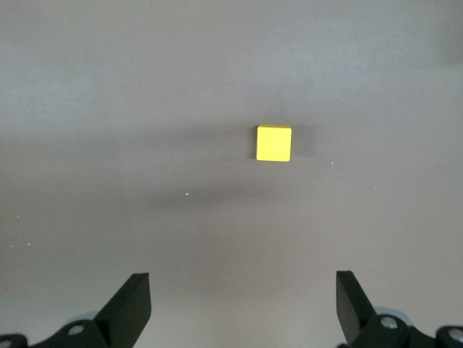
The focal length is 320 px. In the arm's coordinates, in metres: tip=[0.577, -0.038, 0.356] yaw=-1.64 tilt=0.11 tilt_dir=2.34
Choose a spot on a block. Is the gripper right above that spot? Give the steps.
Block: pixel (274, 144)
Where the gripper would land: (270, 160)
Error right in the image ≈ 0.005 m
Error up in the image ≈ 0.024 m
Image right, in the arm's axes = (cos(yaw), sin(yaw)) = (cos(-1.64), sin(-1.64)) = (-0.069, -0.998)
Image up, in the arm's axes = (-sin(yaw), cos(yaw)) = (0.998, -0.069)
Move = error right × image right + error up × image up = 0.005 × (-0.069, -0.998) + 0.024 × (0.998, -0.069) = (0.024, -0.007) m
Goal = tip + move = (0.577, -0.038) + (0.024, -0.007) = (0.601, -0.045) m
Distance to move = √(0.024² + (-0.007)²) = 0.025 m
Lined up (within 0.02 m)? 0.025 ≥ 0.02, so no
